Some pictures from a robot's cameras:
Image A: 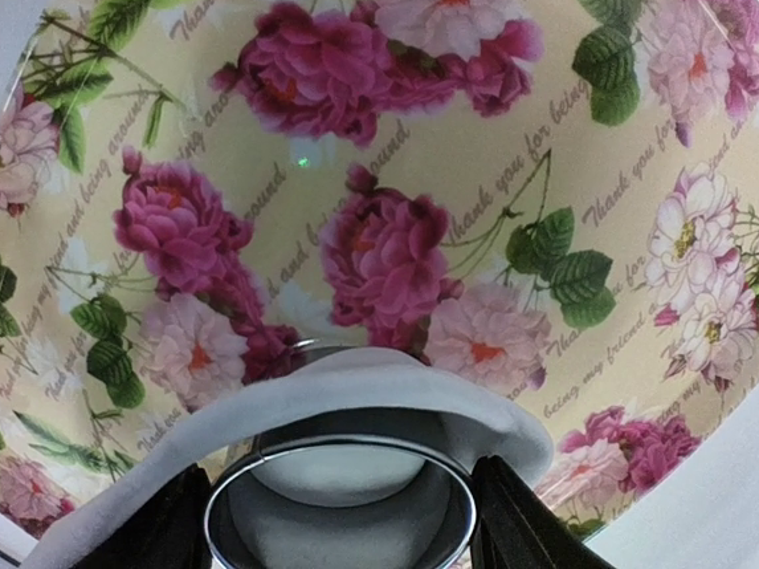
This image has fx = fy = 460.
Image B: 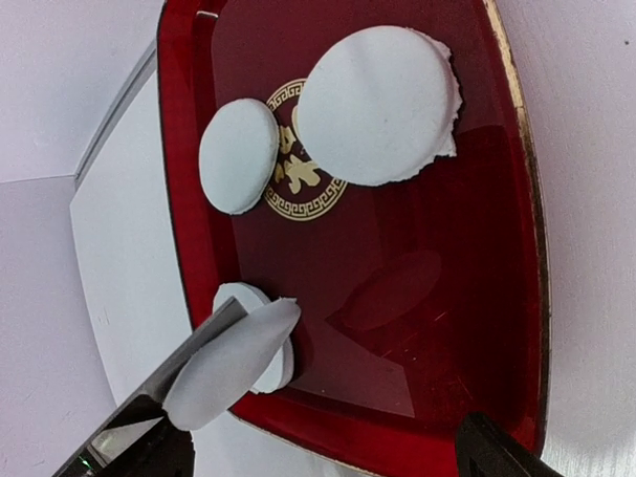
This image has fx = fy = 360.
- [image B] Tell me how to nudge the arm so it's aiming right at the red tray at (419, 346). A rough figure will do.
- Right 3cm and up 1cm
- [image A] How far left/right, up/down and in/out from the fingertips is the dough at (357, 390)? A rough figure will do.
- Left 0cm, up 2cm and forward 1cm
